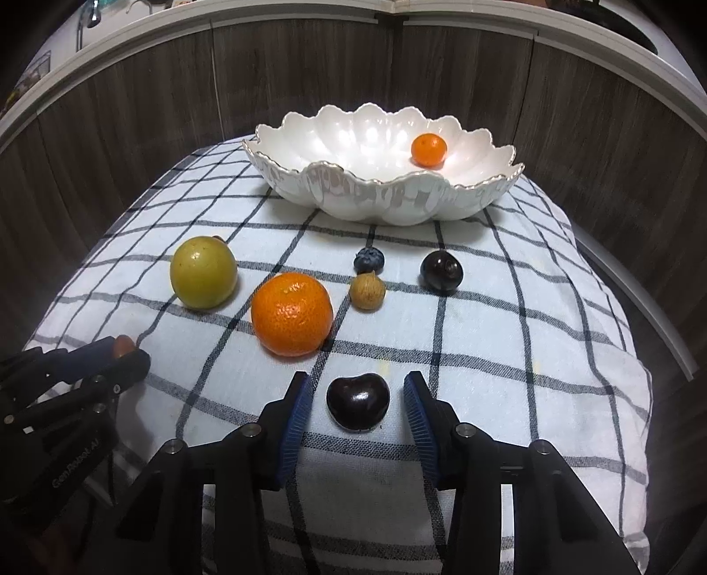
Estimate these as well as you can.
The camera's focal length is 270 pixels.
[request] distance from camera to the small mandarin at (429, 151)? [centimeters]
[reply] 28.5cm
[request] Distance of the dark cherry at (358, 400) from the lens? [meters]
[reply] 0.110m
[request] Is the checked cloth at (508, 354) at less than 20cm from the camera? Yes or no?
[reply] yes
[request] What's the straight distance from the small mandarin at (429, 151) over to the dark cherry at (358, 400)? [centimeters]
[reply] 29.9cm
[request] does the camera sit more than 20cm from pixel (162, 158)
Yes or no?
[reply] yes
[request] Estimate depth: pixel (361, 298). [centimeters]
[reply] 16.0cm
